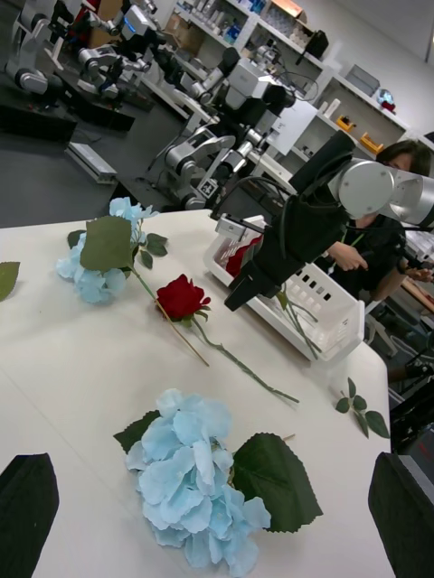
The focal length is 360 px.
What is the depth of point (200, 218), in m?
1.036
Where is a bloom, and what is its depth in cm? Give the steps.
Position in the image: (183, 466)
Edge pixels: (142, 508), (228, 474)
Span in the image = sqrt((228 - 142)^2 + (508 - 474)^2) = 92 px
True span ≈ 8.7 cm
Depth = focal length * true span / span in the image = 360 * 8.7 / 92 = 34.0 cm
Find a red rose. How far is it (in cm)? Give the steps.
Position in the image: (180, 298)
Edge pixels: (165, 308), (198, 287)
Span in the image = sqrt((198 - 165)^2 + (308 - 287)^2) = 39 px
True span ≈ 6.5 cm
Depth = focal length * true span / span in the image = 360 * 6.5 / 39 = 60.0 cm
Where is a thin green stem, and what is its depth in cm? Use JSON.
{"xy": [221, 348], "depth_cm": 61.7}
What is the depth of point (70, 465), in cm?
33.4
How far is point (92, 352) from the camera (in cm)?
45.0
